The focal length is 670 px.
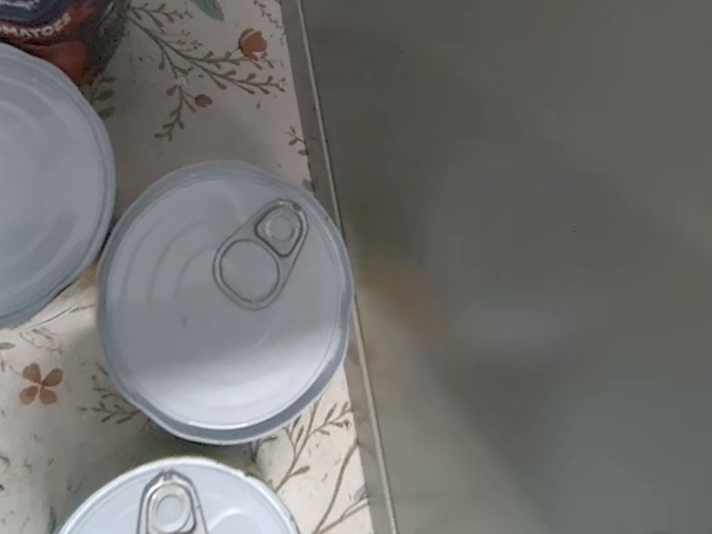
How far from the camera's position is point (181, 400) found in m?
0.189

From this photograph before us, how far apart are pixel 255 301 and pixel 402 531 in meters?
0.115

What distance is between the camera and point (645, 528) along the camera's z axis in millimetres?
145

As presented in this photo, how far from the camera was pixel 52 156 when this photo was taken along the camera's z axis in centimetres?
18.0

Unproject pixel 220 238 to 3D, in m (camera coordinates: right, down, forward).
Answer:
(-0.040, -0.008, 0.194)

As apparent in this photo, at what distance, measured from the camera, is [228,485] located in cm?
19.1

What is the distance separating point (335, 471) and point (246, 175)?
0.119 metres

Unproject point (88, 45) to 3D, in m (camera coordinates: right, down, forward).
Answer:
(-0.088, -0.068, 0.210)

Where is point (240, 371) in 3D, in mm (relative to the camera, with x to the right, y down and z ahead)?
(-34, 27, 194)

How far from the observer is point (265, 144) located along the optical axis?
0.862 feet

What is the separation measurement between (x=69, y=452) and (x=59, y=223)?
0.090 m

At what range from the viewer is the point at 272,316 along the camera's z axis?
198 millimetres

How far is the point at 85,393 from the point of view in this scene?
23.6 centimetres

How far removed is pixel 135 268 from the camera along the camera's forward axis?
18.7 centimetres

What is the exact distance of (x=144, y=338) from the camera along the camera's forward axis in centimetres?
18.6
